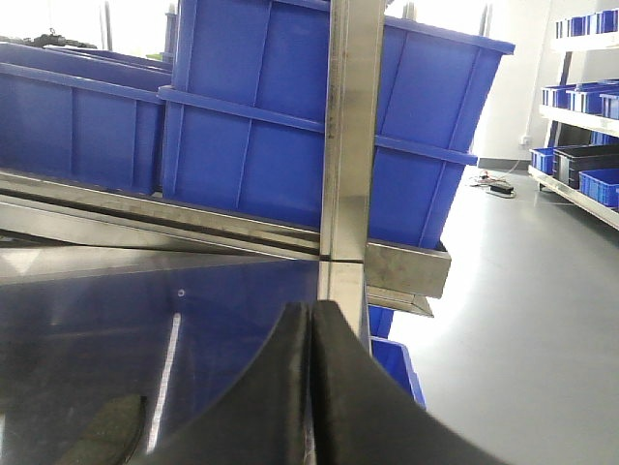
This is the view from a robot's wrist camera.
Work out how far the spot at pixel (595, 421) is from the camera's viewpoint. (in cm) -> 170.0 cm
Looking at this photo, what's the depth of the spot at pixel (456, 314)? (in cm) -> 237.3 cm
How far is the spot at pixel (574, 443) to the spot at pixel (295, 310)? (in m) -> 1.883 m
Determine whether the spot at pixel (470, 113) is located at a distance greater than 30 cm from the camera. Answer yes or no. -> yes
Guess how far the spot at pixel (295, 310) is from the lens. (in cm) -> 11.4 cm
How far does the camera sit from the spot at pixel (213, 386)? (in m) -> 0.388 m
